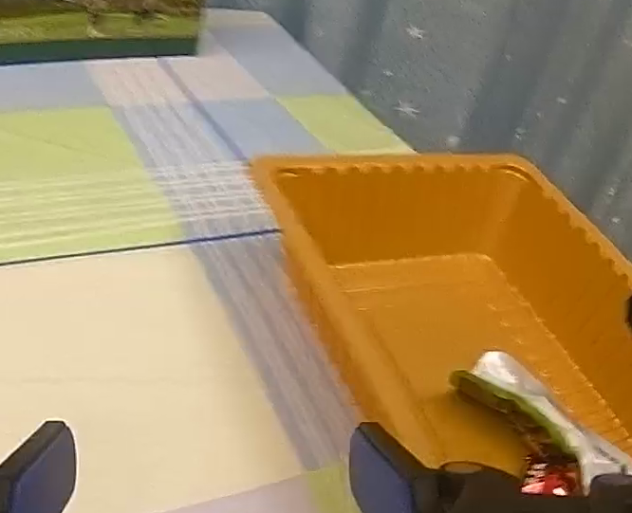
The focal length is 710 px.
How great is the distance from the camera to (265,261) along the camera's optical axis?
43.3 centimetres

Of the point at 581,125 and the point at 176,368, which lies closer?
the point at 176,368

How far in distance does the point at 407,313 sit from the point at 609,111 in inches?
31.69

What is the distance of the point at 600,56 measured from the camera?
1015 millimetres

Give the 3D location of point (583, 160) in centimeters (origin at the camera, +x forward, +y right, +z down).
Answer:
(111.9, 44.8, -15.7)

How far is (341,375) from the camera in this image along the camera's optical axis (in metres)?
0.365

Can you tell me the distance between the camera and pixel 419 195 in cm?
45.1

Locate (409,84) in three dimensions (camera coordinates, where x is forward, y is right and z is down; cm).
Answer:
(93.9, 13.0, -23.1)

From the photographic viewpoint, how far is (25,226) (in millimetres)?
399

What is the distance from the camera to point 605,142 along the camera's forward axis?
108.8 centimetres

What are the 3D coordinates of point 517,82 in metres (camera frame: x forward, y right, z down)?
(1.017, 0.307, -0.259)

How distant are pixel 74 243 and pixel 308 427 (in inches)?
6.93

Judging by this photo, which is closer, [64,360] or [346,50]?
[64,360]

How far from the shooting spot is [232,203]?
18.39 inches

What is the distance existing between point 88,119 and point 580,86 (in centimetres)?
81.7

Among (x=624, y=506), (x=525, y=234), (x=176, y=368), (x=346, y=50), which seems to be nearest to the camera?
(x=624, y=506)

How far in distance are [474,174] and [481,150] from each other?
63.9 centimetres

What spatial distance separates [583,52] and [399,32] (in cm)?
32.4

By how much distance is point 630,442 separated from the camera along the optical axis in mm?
383

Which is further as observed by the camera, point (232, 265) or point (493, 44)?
point (493, 44)

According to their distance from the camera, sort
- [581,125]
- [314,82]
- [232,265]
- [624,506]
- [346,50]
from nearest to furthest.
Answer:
[624,506] < [232,265] < [314,82] < [346,50] < [581,125]

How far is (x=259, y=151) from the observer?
1.737ft

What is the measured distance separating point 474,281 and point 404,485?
37.5cm
